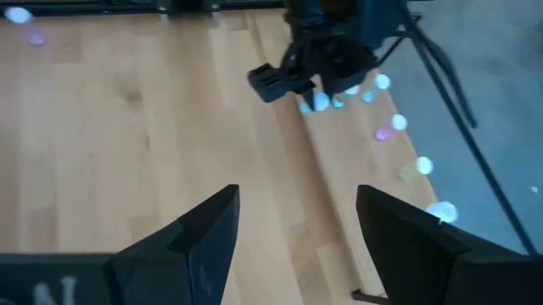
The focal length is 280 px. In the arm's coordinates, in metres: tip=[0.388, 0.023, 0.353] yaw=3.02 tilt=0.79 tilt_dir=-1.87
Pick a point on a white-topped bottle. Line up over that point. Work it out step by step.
White-topped bottle: at (382, 81)
Spot straight below the gripper: (237, 250)
Gap right in the picture ≈ 0.236 m
Gap up in the picture ≈ 0.279 m
Picture right, in the arm's axes = (cos(yaw), sin(yaw)) = (cos(3.02), sin(3.02)) = (-0.993, 0.121)
Picture up, in the arm's axes = (-sin(yaw), cos(yaw)) = (-0.121, -0.993)
Move = gap right × picture right + gap up × picture up = 0.236 × (-0.993, 0.121) + 0.279 × (-0.121, -0.993) = (-0.268, -0.248) m
New position = tip + move = (0.388, 0.023) + (-0.268, -0.248) = (0.120, -0.225) m
Length of the move = √((-0.268)² + (-0.248)²) = 0.365 m
Lined up already (within 0.02 m)? 0.365 ≥ 0.02, so no
